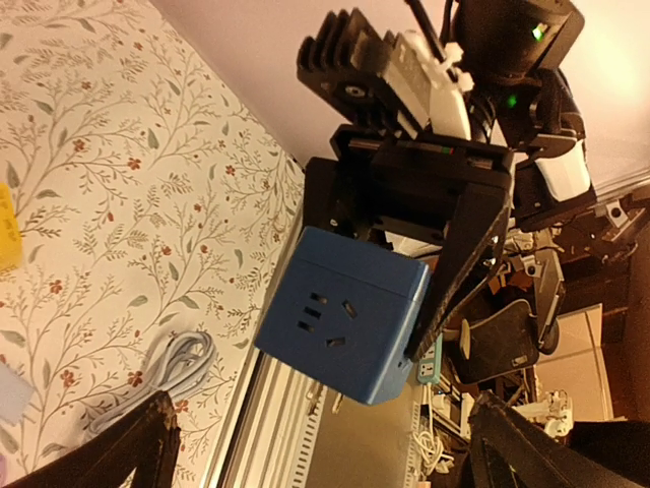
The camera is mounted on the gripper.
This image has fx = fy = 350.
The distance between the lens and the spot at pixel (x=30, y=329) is 0.23 meters.
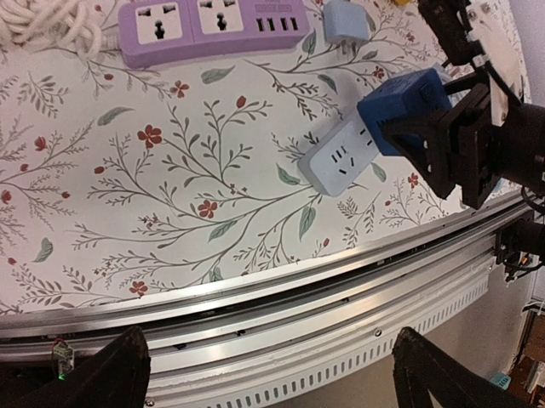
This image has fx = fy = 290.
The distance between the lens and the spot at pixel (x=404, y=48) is 0.30 meters.
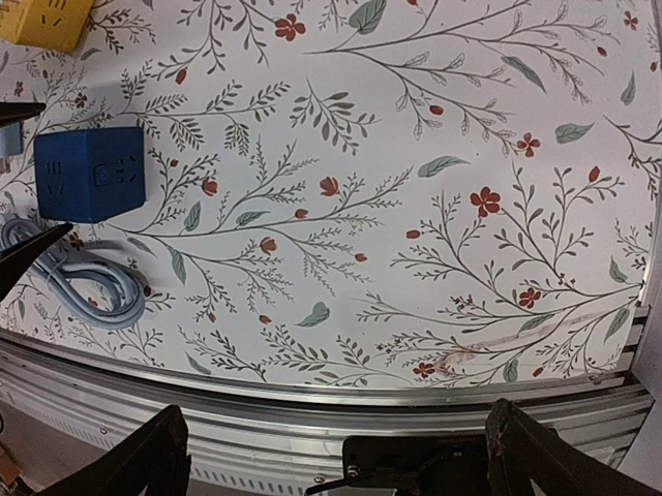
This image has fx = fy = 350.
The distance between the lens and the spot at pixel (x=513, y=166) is 0.20 meters.
